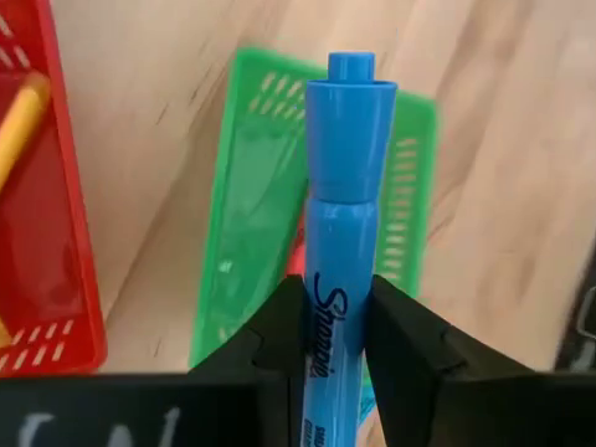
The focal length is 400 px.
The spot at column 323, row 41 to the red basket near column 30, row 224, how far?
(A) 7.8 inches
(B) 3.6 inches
A
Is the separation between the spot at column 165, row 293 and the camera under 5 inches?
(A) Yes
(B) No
B
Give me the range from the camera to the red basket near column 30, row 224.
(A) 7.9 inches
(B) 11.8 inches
A
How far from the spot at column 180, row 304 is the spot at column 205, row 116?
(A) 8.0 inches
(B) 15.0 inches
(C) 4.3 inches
C
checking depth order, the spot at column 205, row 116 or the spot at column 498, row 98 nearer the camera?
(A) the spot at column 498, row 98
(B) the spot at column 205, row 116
B
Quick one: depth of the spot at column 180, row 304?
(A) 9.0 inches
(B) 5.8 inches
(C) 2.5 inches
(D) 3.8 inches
A
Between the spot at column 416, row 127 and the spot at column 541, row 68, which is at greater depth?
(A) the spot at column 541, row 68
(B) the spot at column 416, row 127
A
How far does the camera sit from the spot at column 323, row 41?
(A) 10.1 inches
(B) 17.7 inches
A
